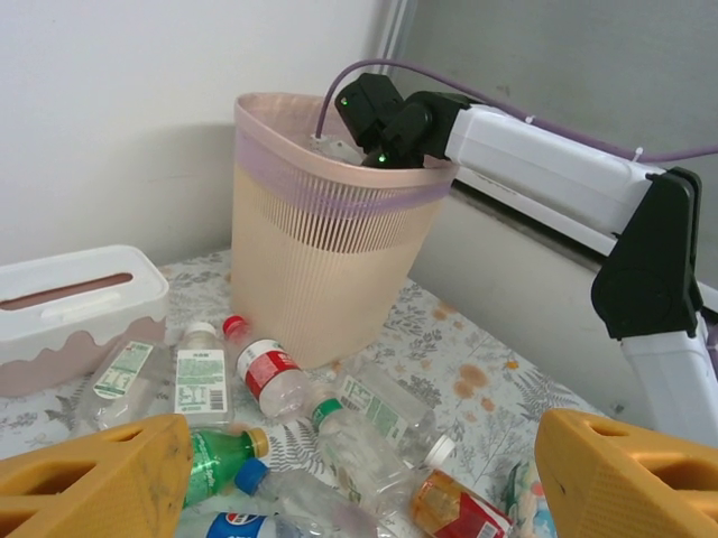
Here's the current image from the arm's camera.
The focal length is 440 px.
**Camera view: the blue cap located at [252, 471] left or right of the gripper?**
Left

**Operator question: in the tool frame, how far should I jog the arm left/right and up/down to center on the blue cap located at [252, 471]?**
Left: 10.1cm / down: 28.2cm

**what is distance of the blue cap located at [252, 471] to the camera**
41.9cm

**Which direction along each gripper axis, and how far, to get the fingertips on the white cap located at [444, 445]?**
Right: 9.5cm / down: 31.3cm / forward: 28.8cm

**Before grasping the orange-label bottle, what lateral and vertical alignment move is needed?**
Right: 8.5cm / down: 32.1cm

